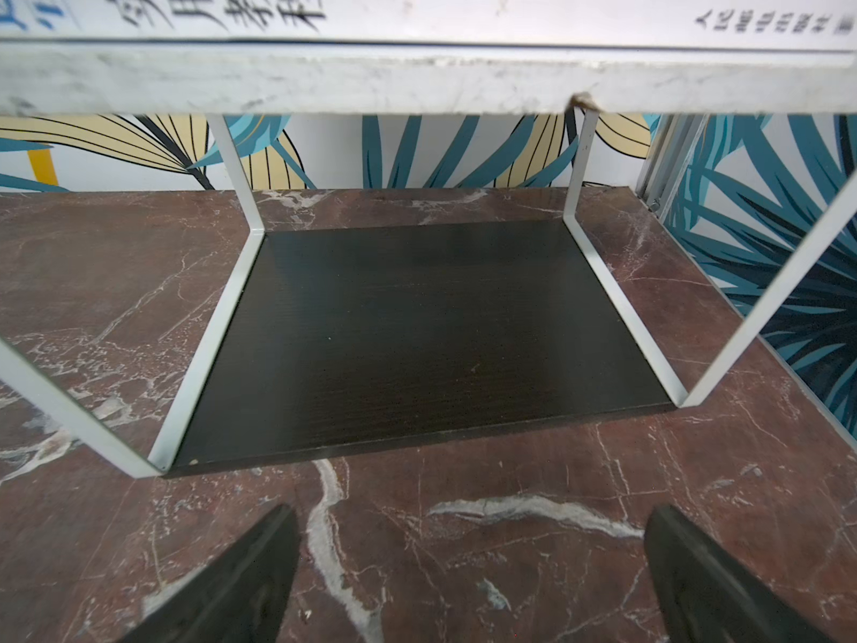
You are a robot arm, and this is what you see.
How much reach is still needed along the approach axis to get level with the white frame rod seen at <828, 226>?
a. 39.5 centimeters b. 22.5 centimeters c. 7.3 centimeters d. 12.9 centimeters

c

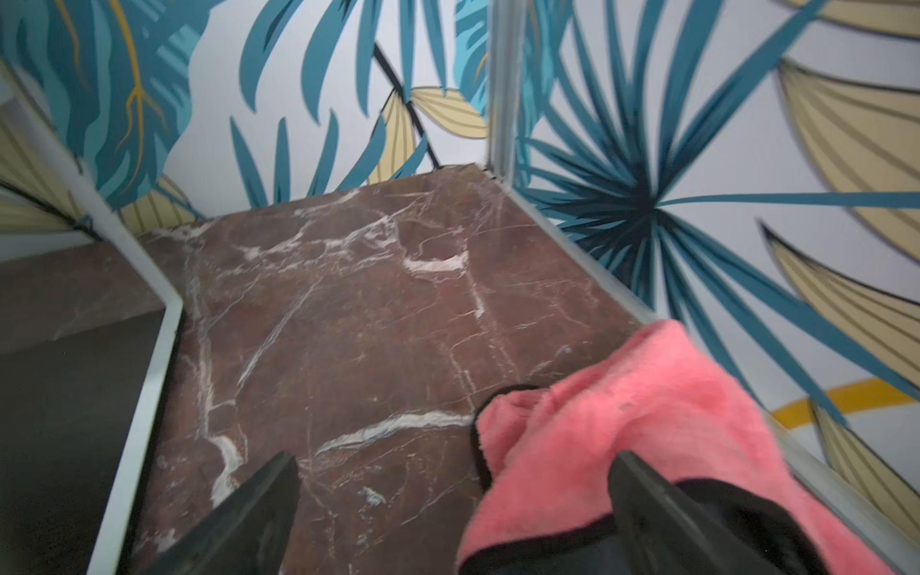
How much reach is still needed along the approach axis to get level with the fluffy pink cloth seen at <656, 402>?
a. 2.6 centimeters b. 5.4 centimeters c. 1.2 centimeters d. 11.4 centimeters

b

